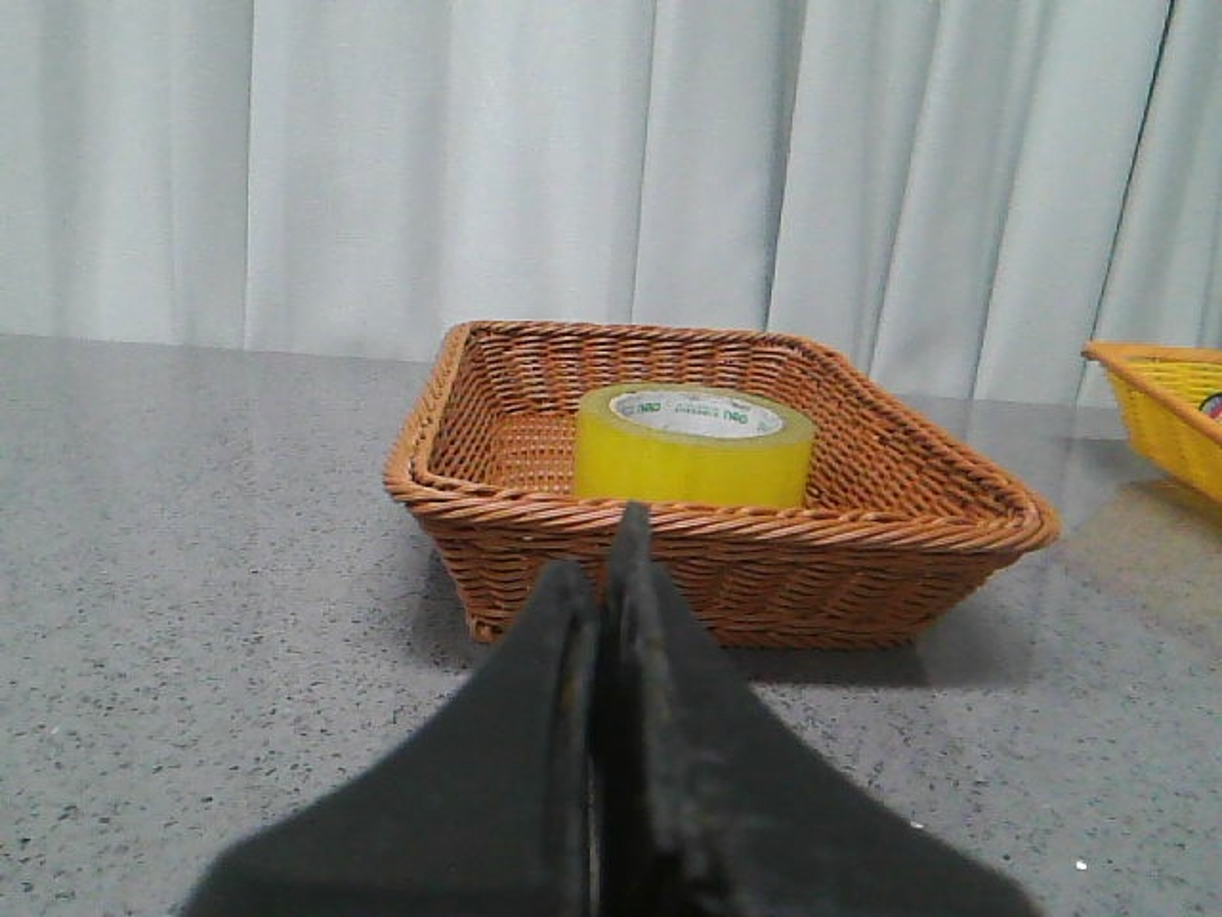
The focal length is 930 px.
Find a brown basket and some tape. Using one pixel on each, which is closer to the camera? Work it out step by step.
Brown basket: pixel (940, 539), depth ~ 31.2 cm
Tape: pixel (655, 440), depth ~ 39.0 cm
Depths: 31.2 < 39.0
Answer: brown basket
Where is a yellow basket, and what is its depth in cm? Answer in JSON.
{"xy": [1156, 386], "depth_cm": 56.0}
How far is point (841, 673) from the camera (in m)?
0.34
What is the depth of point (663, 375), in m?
0.62
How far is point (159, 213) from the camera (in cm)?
73.6
